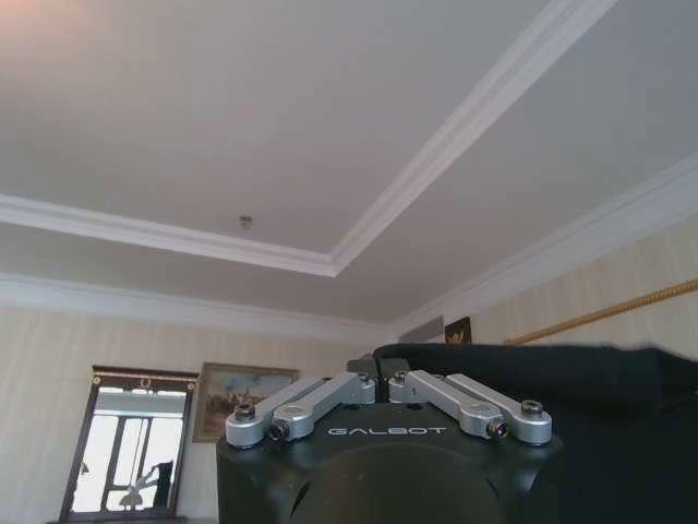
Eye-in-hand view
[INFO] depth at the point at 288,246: 2.93 m
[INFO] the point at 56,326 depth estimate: 3.14 m
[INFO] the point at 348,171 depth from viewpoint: 2.17 m
